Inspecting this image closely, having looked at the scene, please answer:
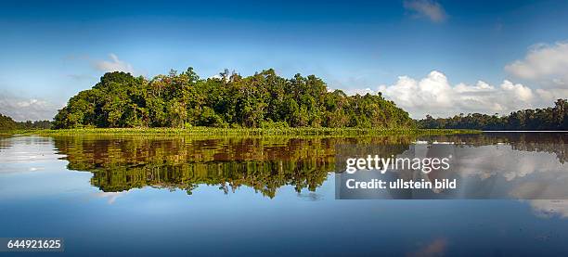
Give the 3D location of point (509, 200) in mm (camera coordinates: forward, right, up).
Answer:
(10289, 6100, -1962)

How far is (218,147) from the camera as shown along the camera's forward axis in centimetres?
2977

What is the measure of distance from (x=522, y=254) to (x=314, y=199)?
17.5ft

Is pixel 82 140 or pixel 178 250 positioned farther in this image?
pixel 82 140

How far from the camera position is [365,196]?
1106cm

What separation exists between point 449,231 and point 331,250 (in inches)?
105

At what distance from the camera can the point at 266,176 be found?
578 inches

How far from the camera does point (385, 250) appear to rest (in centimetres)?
650

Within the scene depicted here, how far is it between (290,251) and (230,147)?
82.2 feet

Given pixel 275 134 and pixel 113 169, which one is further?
pixel 275 134

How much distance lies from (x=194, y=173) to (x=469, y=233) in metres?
10.8

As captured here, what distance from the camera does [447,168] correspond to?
1717 cm

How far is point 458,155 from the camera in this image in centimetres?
2405

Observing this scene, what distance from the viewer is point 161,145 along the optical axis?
34.0 metres

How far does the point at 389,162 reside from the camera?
19938mm

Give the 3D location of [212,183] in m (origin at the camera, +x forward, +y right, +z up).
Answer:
(13.24, -2.51, -1.91)

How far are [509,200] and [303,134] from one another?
189 ft

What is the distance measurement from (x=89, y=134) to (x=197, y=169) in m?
59.1

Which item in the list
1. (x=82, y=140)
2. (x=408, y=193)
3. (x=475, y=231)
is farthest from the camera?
(x=82, y=140)

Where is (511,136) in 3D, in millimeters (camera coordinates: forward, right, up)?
(60938, 36572, -1341)

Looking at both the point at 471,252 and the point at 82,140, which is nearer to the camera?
the point at 471,252

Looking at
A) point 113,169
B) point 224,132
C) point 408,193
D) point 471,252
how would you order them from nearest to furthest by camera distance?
point 471,252 < point 408,193 < point 113,169 < point 224,132

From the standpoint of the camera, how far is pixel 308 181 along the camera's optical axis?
13.7 m
